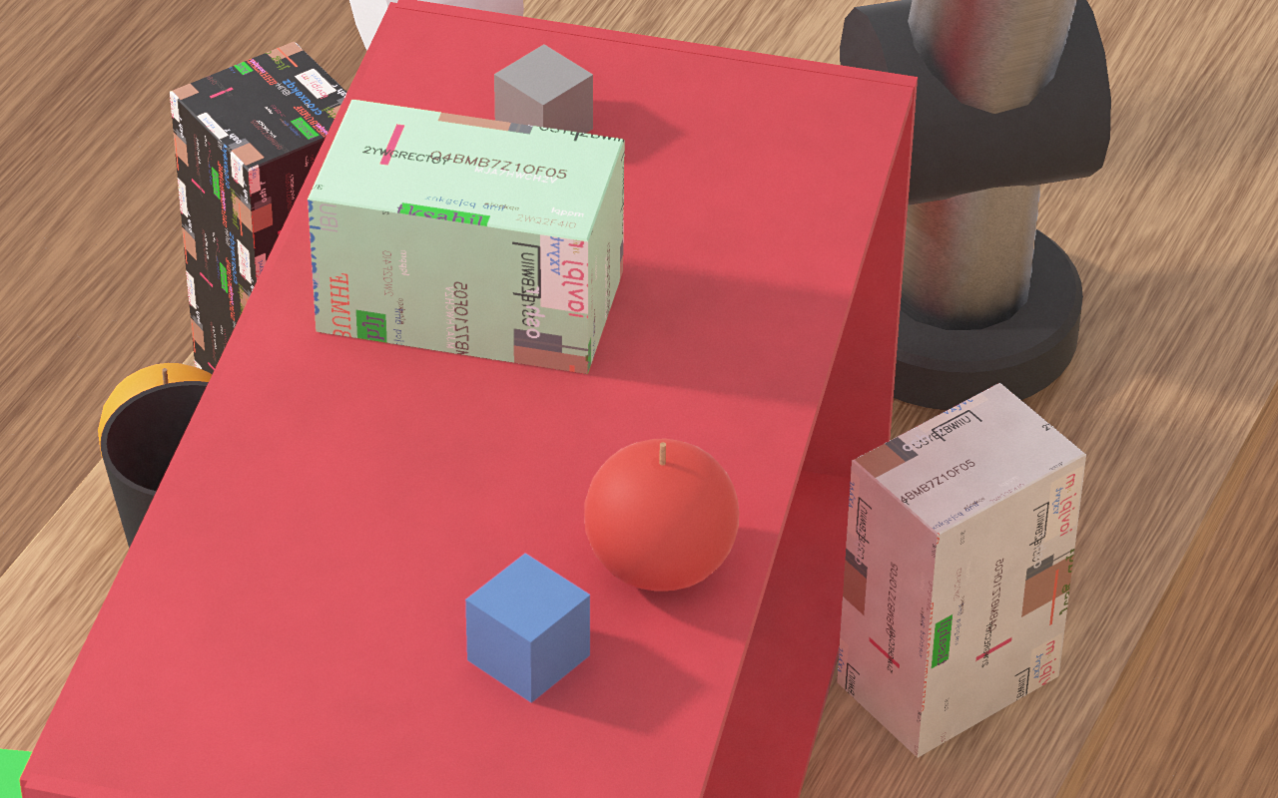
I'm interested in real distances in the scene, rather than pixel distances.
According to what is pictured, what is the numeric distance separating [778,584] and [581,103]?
29.5cm

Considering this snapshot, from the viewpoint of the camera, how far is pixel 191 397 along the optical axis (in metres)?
1.871

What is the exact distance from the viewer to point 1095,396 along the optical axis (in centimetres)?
201.7

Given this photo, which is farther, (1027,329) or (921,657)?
(1027,329)

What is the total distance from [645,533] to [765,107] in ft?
1.089

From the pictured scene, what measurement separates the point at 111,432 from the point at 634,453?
414 millimetres

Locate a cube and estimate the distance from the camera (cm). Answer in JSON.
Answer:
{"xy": [545, 93], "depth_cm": 172.4}

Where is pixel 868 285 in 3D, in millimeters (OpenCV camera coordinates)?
(112, -55, 1869)

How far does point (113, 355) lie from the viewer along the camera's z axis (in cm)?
321.8

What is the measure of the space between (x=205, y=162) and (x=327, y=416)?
31.4 centimetres

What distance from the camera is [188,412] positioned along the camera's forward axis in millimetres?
1876

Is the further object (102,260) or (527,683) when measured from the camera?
(102,260)

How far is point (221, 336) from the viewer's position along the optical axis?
1.966 meters

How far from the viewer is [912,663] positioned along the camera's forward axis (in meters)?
1.794

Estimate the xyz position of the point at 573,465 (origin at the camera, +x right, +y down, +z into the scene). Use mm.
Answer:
(-27, 28, 1592)

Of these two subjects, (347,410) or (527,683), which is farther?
(347,410)

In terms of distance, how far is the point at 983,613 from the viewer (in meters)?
1.790

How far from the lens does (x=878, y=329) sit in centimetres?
188.7
